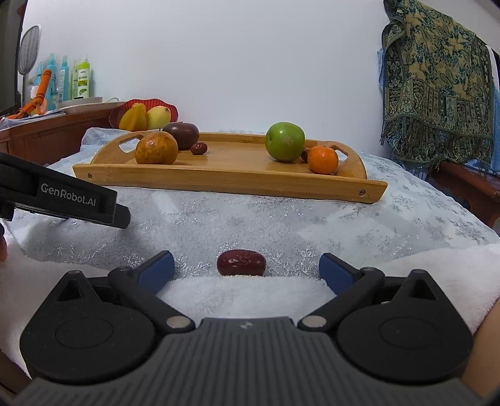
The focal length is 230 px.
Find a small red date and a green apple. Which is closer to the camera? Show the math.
Small red date: at (233, 261), depth ≈ 14.1 cm
Green apple: at (285, 138), depth ≈ 30.9 cm
Depths: 14.1 < 30.9
Closer to the camera: small red date
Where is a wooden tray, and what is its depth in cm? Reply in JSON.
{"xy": [250, 174], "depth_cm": 22.9}
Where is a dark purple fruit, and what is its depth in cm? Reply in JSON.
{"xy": [186, 134], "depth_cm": 36.7}
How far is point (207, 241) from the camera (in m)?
0.177
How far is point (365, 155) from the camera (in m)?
0.566
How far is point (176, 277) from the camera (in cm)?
14.0
